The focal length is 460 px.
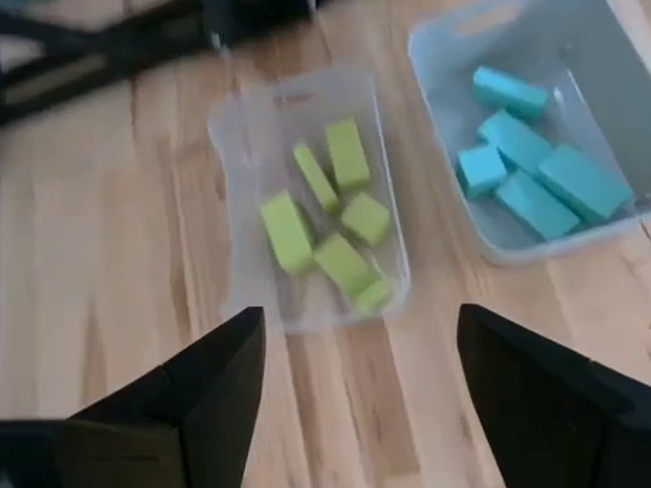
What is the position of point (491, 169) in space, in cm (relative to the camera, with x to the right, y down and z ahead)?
(13.0, -5.8, 35.9)

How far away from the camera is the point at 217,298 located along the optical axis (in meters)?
0.430

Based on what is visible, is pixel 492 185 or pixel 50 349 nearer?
pixel 492 185

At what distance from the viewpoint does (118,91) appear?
531mm

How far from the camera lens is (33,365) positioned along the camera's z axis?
46.4 cm

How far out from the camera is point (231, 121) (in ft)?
1.318

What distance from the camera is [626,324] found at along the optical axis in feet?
1.108

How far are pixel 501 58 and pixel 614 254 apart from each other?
19.4 centimetres

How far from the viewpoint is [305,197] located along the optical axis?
431 millimetres

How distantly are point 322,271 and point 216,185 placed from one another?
5.73 inches

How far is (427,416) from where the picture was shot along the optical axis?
35.7 cm

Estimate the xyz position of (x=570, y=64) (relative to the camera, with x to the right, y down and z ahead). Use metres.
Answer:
(0.208, -0.152, 0.388)

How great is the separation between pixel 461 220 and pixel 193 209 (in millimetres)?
258

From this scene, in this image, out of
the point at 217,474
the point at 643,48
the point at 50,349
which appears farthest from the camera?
the point at 50,349

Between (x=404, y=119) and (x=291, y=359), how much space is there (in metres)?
0.239

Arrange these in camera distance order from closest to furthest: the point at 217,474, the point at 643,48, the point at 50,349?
1. the point at 217,474
2. the point at 643,48
3. the point at 50,349

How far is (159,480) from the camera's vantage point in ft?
0.168

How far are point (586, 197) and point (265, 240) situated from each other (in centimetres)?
26.6

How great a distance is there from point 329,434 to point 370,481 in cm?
4.7

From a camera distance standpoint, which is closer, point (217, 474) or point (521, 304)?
point (217, 474)

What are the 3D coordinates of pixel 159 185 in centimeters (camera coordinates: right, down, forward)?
(-17.3, -6.1, 48.0)

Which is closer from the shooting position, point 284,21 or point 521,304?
point 521,304

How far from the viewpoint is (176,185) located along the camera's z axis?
1.557 ft
